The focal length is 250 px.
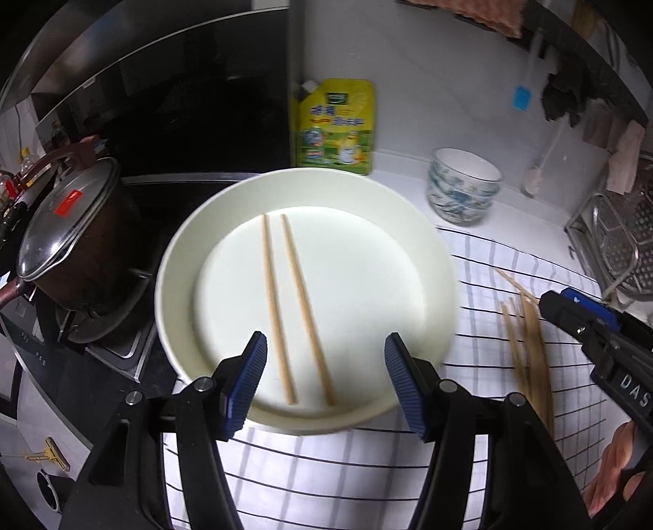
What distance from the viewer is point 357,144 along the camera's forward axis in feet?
1.286

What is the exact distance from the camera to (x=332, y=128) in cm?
37.6

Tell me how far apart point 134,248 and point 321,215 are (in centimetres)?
25.3

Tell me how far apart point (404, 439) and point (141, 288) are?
1.092 ft

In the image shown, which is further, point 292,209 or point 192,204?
point 192,204

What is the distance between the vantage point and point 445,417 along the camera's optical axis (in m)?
0.061

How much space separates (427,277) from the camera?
10.62 inches

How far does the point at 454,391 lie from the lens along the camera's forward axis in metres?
0.069

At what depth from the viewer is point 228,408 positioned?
0.067 metres

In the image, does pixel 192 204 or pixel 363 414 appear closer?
pixel 363 414

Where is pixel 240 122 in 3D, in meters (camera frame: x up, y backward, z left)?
(0.241, -0.331, 0.136)

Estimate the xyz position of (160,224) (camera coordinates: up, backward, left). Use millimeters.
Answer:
(69, -290, 233)

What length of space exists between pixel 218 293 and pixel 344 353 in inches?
6.00

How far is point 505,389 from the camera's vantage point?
0.228m

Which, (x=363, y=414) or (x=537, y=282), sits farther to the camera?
(x=537, y=282)

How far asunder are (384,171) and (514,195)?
0.982 ft

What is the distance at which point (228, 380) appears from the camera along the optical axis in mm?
78

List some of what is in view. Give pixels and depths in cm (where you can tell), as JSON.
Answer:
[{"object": "checked cloth", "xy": [481, 277], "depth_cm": 31.7}, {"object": "lidded pot", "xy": [69, 244]}, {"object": "yellow seasoning pouch", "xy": [334, 126], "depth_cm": 37.5}, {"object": "metal rack", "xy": [625, 240]}, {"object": "large white plate", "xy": [229, 228], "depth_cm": 30.3}]
